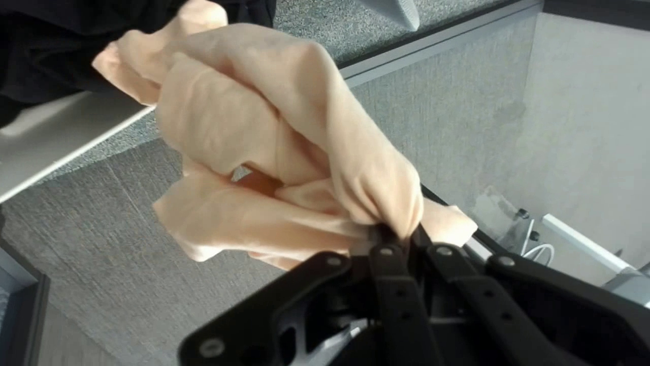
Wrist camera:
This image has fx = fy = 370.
Operator: How far does the camera sit from the spot at pixel (359, 182) (centimetres)?
Robot: The depth is 14 cm.
Operator: How far is the spot at pixel (68, 129) located from the spot at pixel (62, 102) (centimetres)?
Robot: Just about 8 cm.
Operator: In this picture, how far from the camera is the spot at pixel (24, 207) (centimetres)?
Robot: Looks like 133 cm.
Operator: In this picture, how far from the camera is the spot at pixel (98, 209) (centimetres)?
Robot: I'd estimate 145 cm.
Operator: Verify: the spot at pixel (68, 129) has smaller depth from the camera than the spot at pixel (508, 148). (yes/no)
Robot: Yes.
